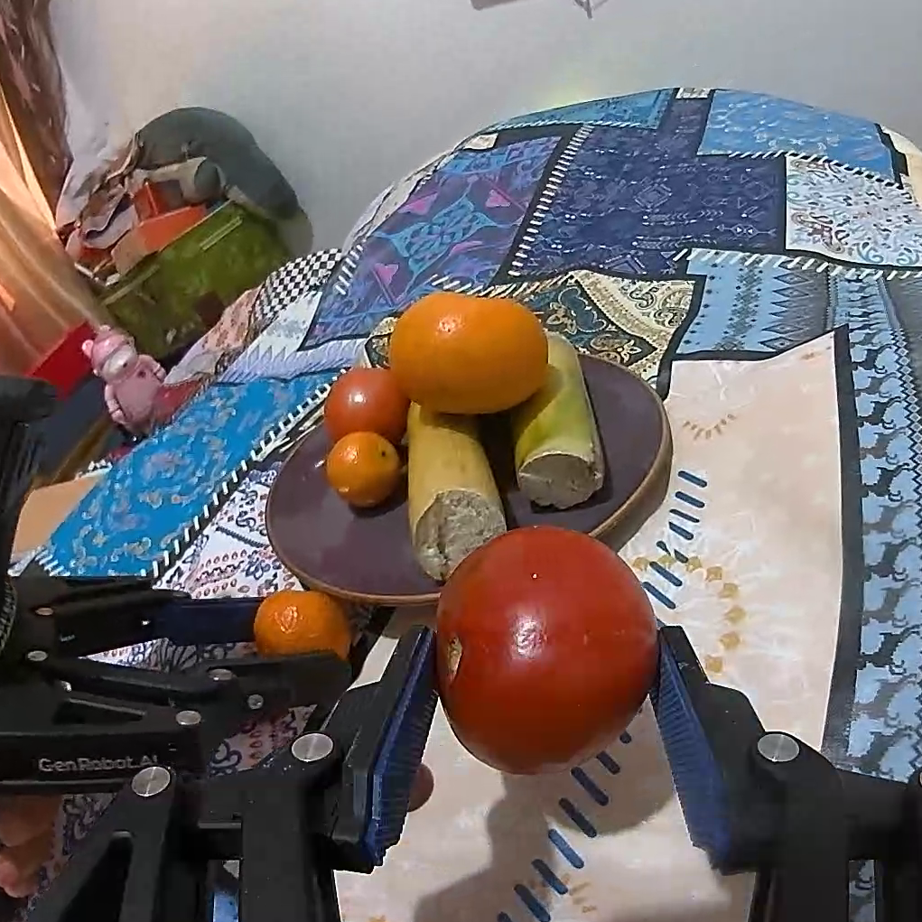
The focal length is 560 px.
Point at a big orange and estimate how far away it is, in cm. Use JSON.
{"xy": [462, 354], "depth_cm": 20.8}
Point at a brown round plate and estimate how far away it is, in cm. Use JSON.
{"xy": [352, 554], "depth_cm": 22.9}
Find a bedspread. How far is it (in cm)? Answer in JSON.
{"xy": [904, 537], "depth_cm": 15.7}
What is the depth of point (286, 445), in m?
0.333
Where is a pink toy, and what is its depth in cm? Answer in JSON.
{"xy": [131, 378], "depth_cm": 81.4}
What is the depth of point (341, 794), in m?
0.068
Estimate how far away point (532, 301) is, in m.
0.369
